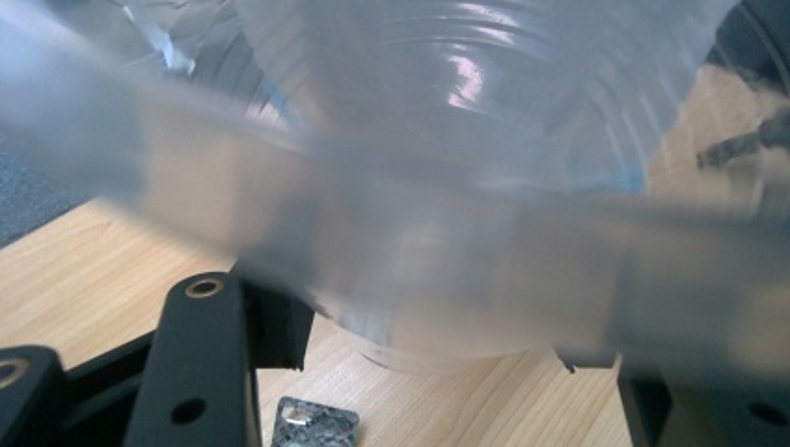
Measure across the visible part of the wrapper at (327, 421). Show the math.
Real span ≈ 5.8 cm
Opposite edges: (274, 421), (358, 421)
Span in pixels = 358 − 274 = 84 px
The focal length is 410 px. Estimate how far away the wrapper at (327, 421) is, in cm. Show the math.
Distance = focal length × real span ÷ span in pixels = 410 × 5.8 ÷ 84 = 28.3 cm
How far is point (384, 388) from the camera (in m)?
0.305
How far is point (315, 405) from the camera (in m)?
0.276
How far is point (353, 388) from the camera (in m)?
0.305
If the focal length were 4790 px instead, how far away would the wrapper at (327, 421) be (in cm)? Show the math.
Distance = focal length × real span ÷ span in pixels = 4790 × 5.8 ÷ 84 = 330.7 cm
